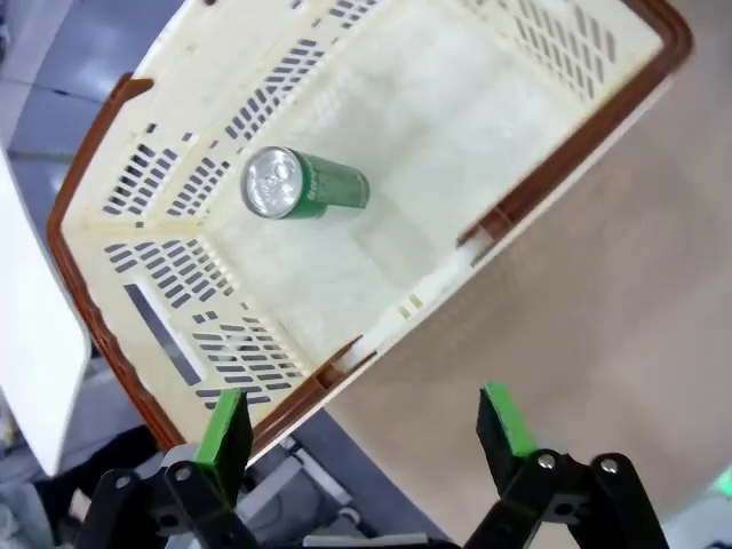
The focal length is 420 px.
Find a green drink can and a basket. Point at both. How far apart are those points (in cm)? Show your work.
Green drink can: pixel (288, 183), depth ≈ 27.1 cm
Basket: pixel (469, 105), depth ≈ 34.6 cm
Gap across the image ≈ 17.4 cm
Depth gap = 34.6 − 27.1 = 7.5 cm
Distance = √(gap across the image² + depth gap²) = √(17.4² + 7.5²) = 18.9 cm
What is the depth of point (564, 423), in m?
0.348
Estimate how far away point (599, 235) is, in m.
0.321
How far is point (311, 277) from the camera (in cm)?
41.9
